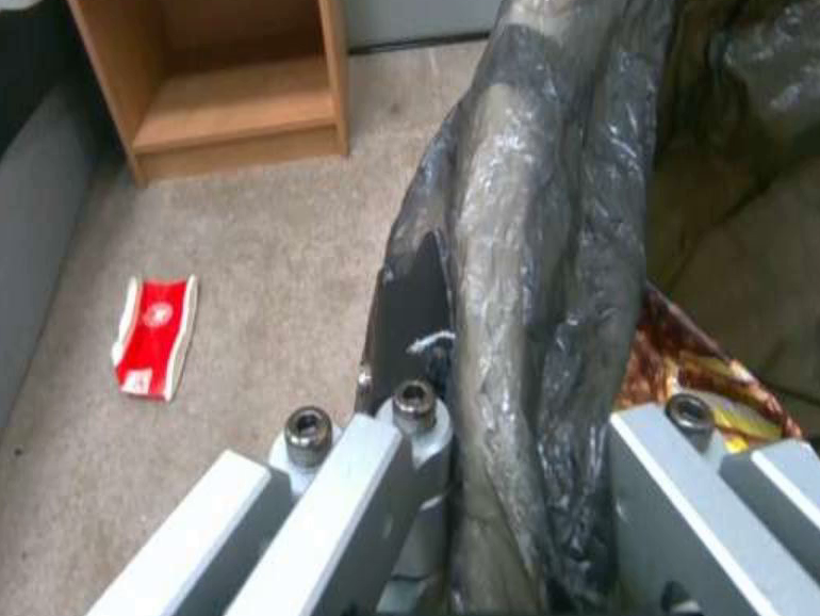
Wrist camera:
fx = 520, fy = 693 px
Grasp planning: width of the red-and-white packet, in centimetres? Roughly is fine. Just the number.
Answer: 11
